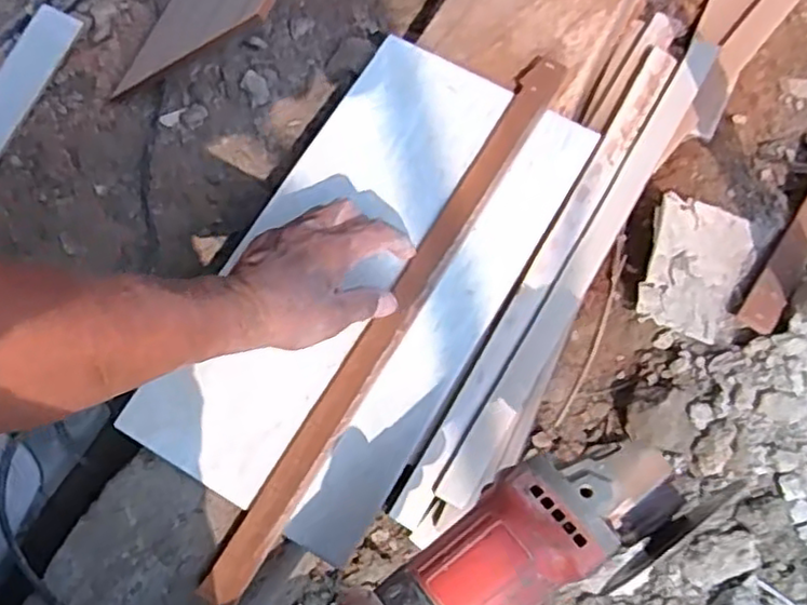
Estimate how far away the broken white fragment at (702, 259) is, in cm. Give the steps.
Edge pixels: (714, 206), (677, 334)
Actual size ≈ 11.3 cm
Apparent size = √((714 - 677)² + (334 - 206)²) = 133 px
Focal length ≈ 720 px
Depth = focal length × actual size / apparent size = 720 × 11.3 / 133 = 61.2 cm
